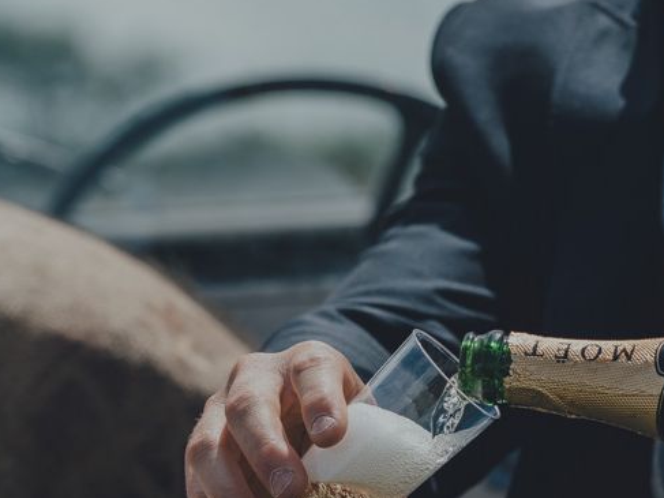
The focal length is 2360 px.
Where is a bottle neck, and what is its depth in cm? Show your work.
Position in the image: (566, 375)
Edges: (462, 362), (661, 389)
Span in pixels = sqrt((661 - 462)^2 + (389 - 362)^2) = 201 px
True span: about 10.3 cm
Depth = focal length * true span / span in pixels = 2360 * 10.3 / 201 = 120.9 cm
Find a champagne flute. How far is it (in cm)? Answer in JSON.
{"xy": [341, 489], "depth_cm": 115.6}
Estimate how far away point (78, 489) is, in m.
1.821
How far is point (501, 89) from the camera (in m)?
1.540
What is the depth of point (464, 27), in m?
1.583
